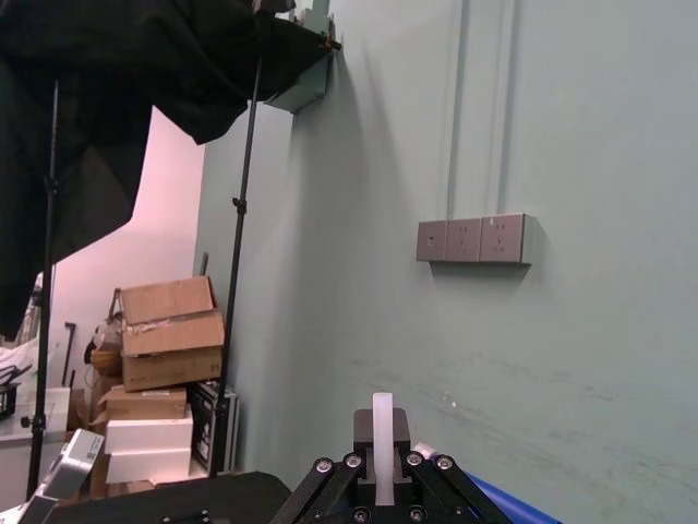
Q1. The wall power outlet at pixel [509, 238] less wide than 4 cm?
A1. no

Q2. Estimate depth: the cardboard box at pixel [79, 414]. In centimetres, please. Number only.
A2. 213.2

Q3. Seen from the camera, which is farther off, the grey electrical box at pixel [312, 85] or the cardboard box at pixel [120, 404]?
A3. cardboard box

